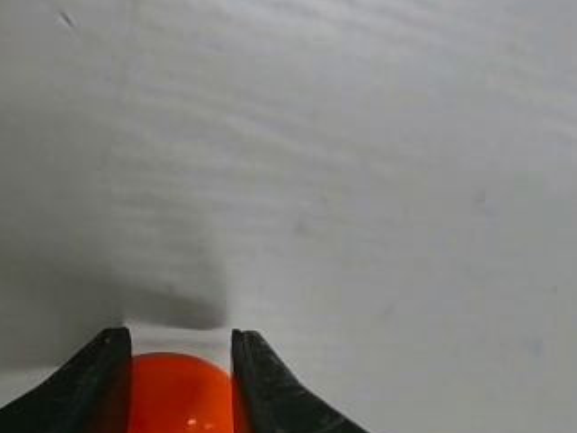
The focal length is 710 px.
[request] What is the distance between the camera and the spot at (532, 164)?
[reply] The spot at (532, 164) sits about 172 millimetres away.
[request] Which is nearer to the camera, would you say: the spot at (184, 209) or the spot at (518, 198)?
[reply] The nearer one is the spot at (184, 209).
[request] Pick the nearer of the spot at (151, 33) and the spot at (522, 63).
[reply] the spot at (151, 33)
